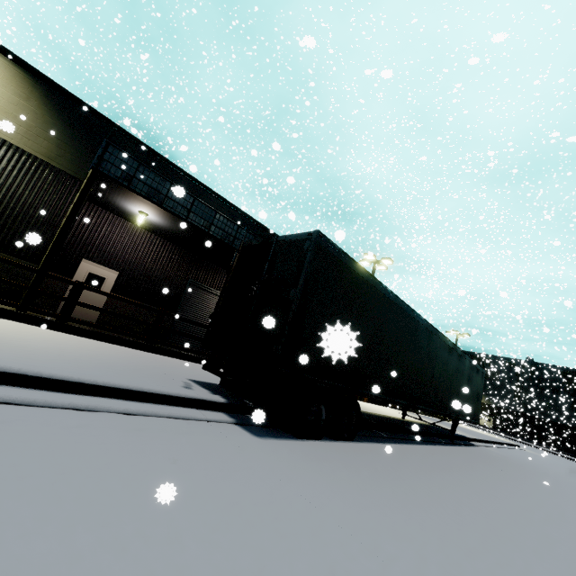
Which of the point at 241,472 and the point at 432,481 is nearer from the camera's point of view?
the point at 241,472

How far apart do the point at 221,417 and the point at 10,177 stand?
10963 millimetres

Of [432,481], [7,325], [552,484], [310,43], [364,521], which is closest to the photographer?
[364,521]

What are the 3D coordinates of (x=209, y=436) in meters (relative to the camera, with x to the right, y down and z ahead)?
(-1.13, 2.12, 4.12)

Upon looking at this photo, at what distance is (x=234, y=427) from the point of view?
16.0ft

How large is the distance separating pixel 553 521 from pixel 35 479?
7.86m

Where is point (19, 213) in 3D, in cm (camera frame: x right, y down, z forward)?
(-907, -251, 973)

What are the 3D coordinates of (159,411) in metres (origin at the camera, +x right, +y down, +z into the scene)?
(-1.90, 1.84, 4.27)

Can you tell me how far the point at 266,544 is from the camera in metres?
2.16

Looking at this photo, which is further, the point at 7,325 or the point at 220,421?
the point at 7,325

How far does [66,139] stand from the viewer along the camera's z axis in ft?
34.5

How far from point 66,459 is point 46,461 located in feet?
0.47

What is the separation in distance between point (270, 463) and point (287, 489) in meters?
0.62

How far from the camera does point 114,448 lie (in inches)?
114

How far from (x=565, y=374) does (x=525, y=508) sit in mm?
72826

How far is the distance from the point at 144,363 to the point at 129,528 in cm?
583

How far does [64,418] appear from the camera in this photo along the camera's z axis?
10.5 ft

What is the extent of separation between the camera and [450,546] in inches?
119

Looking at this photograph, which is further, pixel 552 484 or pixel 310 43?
pixel 552 484

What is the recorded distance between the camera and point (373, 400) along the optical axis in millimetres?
21641

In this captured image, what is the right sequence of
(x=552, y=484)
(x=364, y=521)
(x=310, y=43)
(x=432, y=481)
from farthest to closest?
(x=552, y=484) → (x=432, y=481) → (x=310, y=43) → (x=364, y=521)

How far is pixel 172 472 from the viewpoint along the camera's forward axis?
2803 mm

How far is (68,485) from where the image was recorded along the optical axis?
213 centimetres
